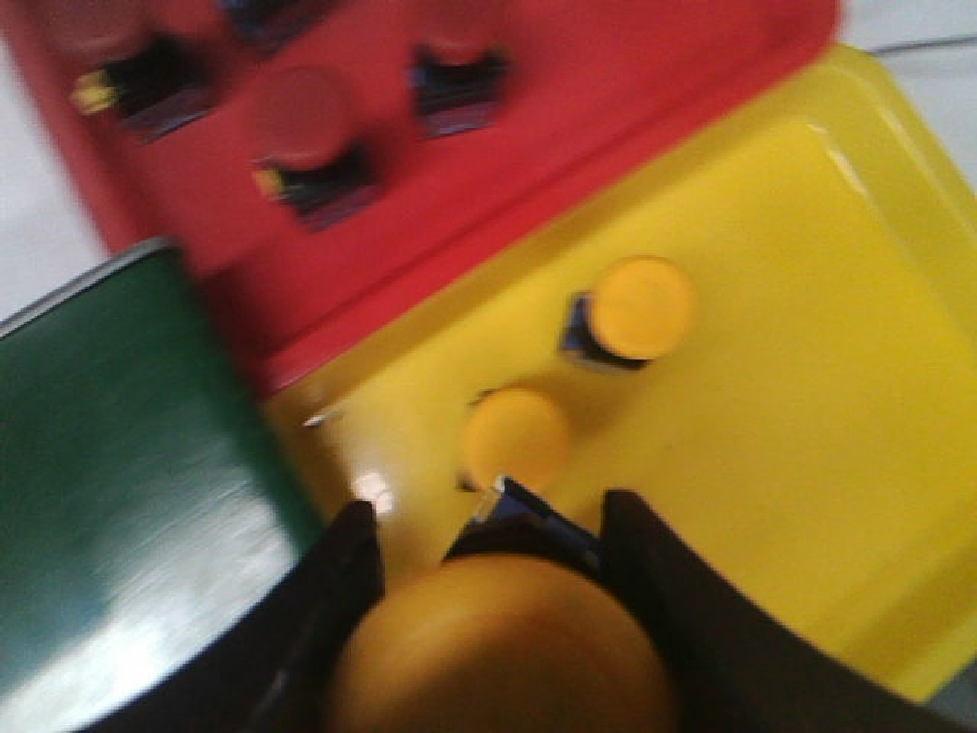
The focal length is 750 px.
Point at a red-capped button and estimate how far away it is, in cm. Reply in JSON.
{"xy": [303, 106], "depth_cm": 26.9}
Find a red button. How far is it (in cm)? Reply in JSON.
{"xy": [99, 31], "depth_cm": 27.1}
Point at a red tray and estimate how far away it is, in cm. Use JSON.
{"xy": [615, 77], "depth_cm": 36.1}
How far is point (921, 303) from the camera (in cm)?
35.2
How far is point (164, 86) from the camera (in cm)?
30.6
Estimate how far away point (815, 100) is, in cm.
35.3
